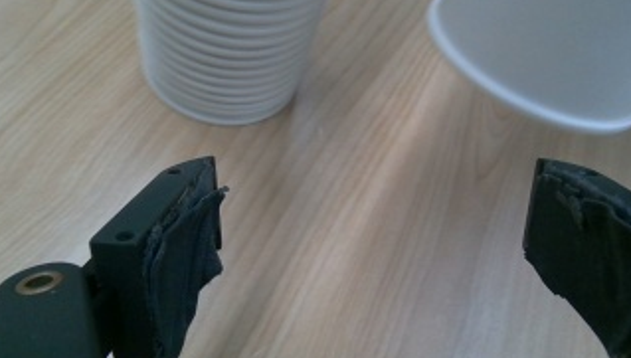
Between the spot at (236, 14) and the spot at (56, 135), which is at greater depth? The spot at (56, 135) lies farther out.
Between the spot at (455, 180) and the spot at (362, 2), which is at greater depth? The spot at (362, 2) lies farther out.
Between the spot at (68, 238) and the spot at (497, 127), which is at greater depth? The spot at (497, 127) lies farther out.
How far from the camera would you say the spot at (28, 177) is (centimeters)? About 16 centimeters.
